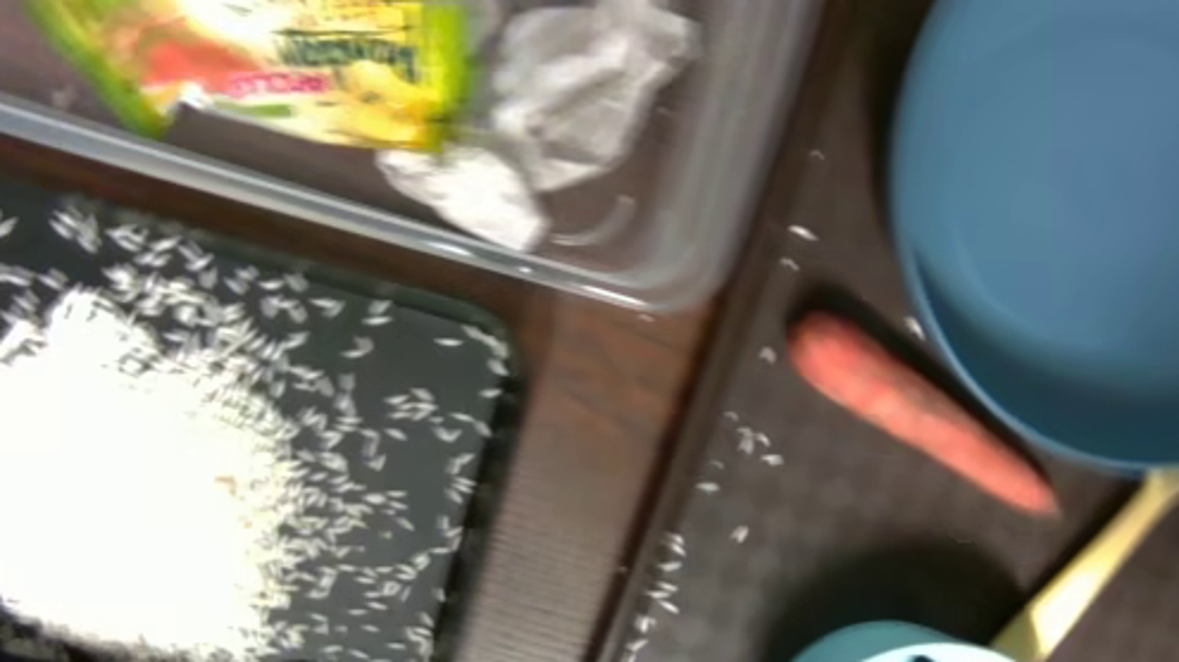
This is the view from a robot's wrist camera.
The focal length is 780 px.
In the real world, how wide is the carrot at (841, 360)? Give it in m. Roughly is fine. Maybe 0.02 m.
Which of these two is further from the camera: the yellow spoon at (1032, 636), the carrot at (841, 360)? The yellow spoon lies farther out.
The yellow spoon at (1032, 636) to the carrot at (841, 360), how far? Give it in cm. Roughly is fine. Looks like 15 cm.
